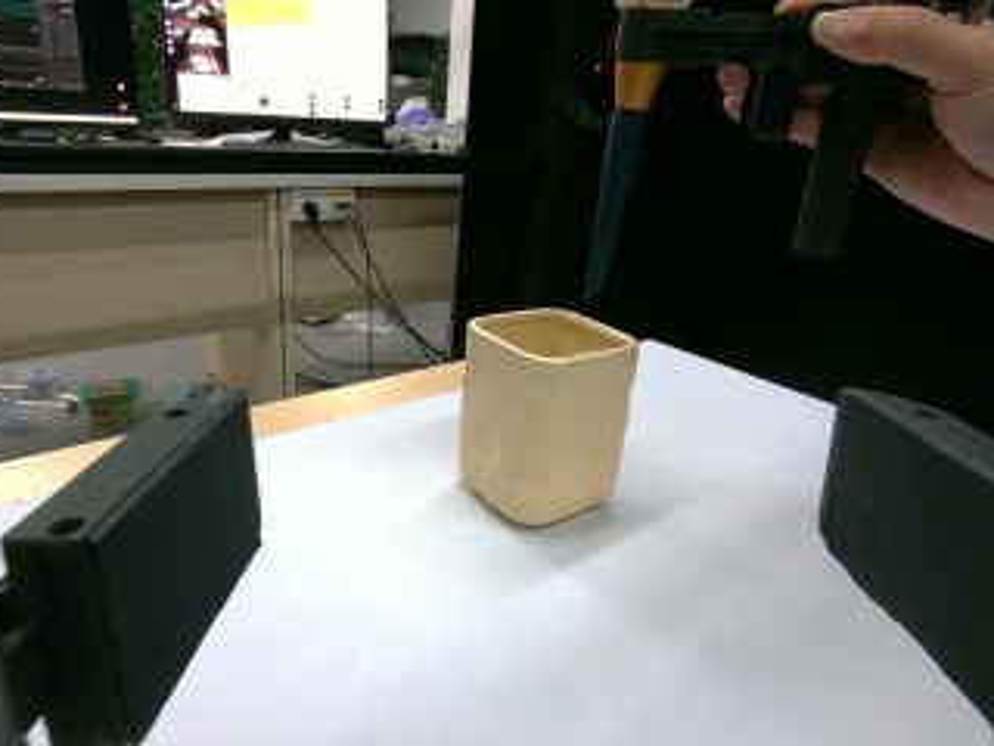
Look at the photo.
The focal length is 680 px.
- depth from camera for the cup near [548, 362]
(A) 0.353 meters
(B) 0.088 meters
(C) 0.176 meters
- A
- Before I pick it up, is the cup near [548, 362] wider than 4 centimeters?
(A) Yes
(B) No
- A
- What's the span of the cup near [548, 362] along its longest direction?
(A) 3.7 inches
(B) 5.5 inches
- B
